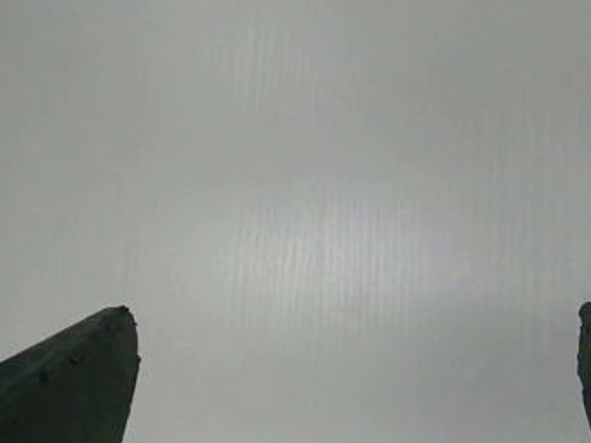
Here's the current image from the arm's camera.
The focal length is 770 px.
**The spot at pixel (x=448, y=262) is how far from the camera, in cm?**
29.0 cm

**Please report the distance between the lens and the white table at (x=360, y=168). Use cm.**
31.0 cm

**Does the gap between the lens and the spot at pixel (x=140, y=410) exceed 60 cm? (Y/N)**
N

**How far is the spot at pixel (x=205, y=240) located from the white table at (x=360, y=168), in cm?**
8.2 cm

